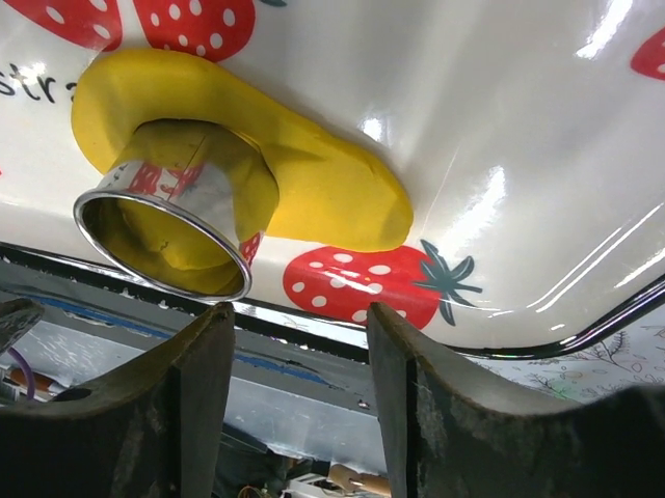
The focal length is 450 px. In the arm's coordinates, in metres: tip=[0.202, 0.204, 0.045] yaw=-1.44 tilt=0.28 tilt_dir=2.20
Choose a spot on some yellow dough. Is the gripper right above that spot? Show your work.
Yellow dough: at (345, 206)
Where the gripper would land: (323, 225)
Gap right in the picture ≈ 0.008 m
Gap up in the picture ≈ 0.014 m
Picture right, in the arm's axes = (cos(yaw), sin(yaw)) = (cos(-1.44), sin(-1.44)) = (0.130, -0.991)
Picture up, in the arm's axes = (-sin(yaw), cos(yaw)) = (0.991, 0.130)
Move = gap right × picture right + gap up × picture up = 0.008 × (0.130, -0.991) + 0.014 × (0.991, 0.130) = (0.015, -0.006) m
Goal = tip + move = (0.202, 0.204) + (0.015, -0.006) = (0.217, 0.198) m
Distance to move = √(0.015² + (-0.006)²) = 0.016 m
Lined up (within 0.02 m)? 0.016 < 0.02, so yes
